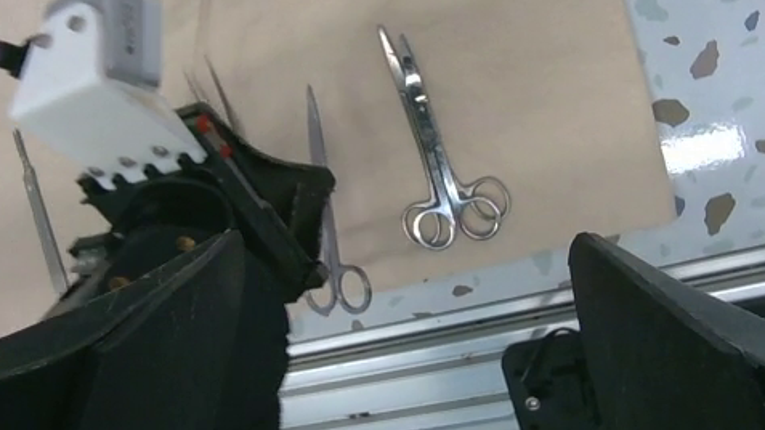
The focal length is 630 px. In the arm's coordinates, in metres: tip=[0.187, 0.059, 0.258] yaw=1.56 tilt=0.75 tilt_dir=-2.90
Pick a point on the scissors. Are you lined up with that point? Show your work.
Scissors: at (457, 204)
Going straight down, the gripper lands at: (501, 141)
Gap right in the image ~ -0.027 m
Gap up in the image ~ -0.040 m
Image right, in the arm's axes = (cos(yaw), sin(yaw)) = (cos(1.56), sin(1.56)) = (0.011, 1.000)
Image up, in the arm's axes = (-sin(yaw), cos(yaw)) = (-1.000, 0.011)
Move = gap right * image right + gap up * image up = -0.027 * (0.011, 1.000) + (-0.040) * (-1.000, 0.011) = (0.040, -0.027) m
Target = tip + move = (0.187, 0.059) + (0.040, -0.027) = (0.227, 0.032) m
Distance to move = sqrt(0.040**2 + (-0.027)**2) = 0.048 m
Lined up (within 0.02 m)? 0.048 >= 0.02, so no
